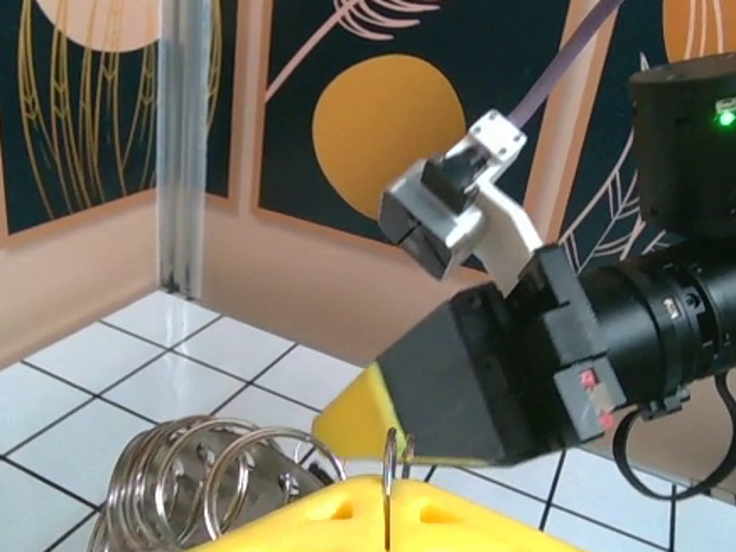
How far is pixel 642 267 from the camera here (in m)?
0.263

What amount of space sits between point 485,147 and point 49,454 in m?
0.452

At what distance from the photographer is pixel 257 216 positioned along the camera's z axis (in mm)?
814

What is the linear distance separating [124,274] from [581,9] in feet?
1.899

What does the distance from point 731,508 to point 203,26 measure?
0.722 meters

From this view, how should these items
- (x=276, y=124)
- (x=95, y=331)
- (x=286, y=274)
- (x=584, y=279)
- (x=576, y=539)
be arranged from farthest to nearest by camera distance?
(x=286, y=274) → (x=276, y=124) → (x=95, y=331) → (x=576, y=539) → (x=584, y=279)

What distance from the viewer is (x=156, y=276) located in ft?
2.826

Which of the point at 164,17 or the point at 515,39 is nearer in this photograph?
the point at 515,39

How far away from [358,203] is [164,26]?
0.959ft

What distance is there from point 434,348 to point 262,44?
0.584 meters

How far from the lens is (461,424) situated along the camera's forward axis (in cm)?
23.4

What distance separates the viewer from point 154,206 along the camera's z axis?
82.2 centimetres

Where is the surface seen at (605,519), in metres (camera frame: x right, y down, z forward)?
(0.199, 0.204, 0.559)

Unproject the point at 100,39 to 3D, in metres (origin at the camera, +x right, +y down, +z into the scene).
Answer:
(-0.269, -0.238, 0.667)

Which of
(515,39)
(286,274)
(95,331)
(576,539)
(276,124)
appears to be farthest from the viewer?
(286,274)

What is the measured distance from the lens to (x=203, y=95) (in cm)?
77.8

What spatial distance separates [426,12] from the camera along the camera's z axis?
0.651 meters

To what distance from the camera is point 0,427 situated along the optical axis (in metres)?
0.557

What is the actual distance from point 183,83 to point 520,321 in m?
0.628

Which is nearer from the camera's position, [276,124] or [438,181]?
[438,181]

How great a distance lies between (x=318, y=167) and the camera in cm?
76.0

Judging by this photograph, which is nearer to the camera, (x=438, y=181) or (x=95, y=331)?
(x=438, y=181)

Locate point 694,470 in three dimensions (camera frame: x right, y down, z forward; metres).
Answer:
(0.335, 0.199, 0.679)
